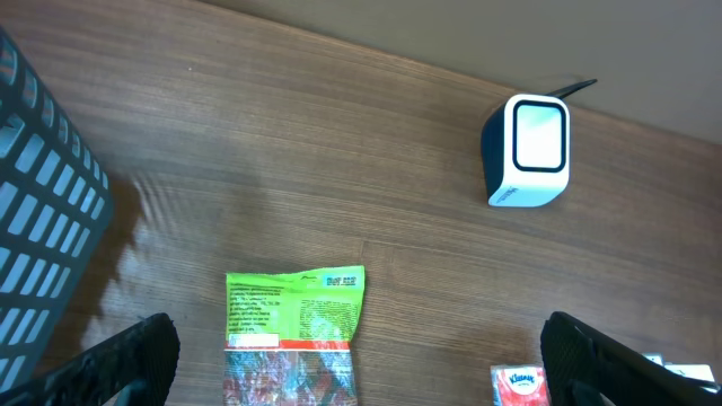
Prompt: In this view, are the fingertips located to the left of the green snack bag @ (295, 310)?
Response: No

Prompt: For horizontal centring in the photo, must the white barcode scanner travel left or right?
Response: left

Prompt: with the green snack bag @ (295, 310) as reference, is the white barcode scanner up or down in the image
Response: up

